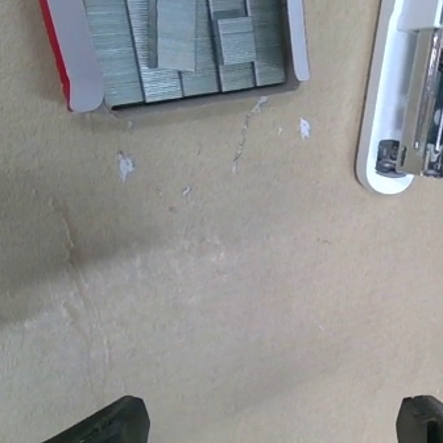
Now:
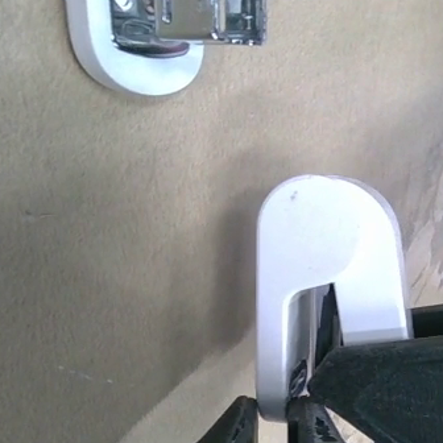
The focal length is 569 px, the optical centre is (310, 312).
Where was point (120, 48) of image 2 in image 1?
[377, 172]
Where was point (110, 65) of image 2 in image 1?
[371, 179]
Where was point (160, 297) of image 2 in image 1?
[364, 297]
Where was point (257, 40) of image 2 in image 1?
[441, 174]
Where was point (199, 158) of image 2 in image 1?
[400, 227]
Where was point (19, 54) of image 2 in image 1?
[334, 171]
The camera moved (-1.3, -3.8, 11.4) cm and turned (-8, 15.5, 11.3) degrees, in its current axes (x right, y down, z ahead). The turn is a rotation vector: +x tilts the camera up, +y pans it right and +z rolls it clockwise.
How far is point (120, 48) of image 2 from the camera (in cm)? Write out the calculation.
Same point in image 1: (377, 172)
Lens distortion: small
With the camera's turn undone = (377, 172) rotated by (8, -15.5, -11.3) degrees = (183, 86)
Parallax in x = 183 - 120 = 63 px
Pixels from centre = 183 - 310 = -127 px
Depth = (focal length · move right - pixels from centre · move ahead) / parallax = (569 · (-1.3) - (-127) · 11.4) / 63 = (-739.7 - (-1447.8)) / 63 = 708.1 / 63 = 11.2 cm
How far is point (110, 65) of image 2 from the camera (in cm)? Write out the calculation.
Same point in image 1: (371, 179)
Lens distortion: small
With the camera's turn undone = (371, 179) rotated by (8, -15.5, -11.3) degrees = (179, 95)
Parallax in x = 179 - 110 = 69 px
Pixels from centre = 179 - 310 = -131 px
Depth = (focal length · move right - pixels from centre · move ahead) / parallax = (569 · (-1.3) - (-131) · 11.4) / 69 = (-739.7 - (-1493.4)) / 69 = 753.7 / 69 = 10.9 cm
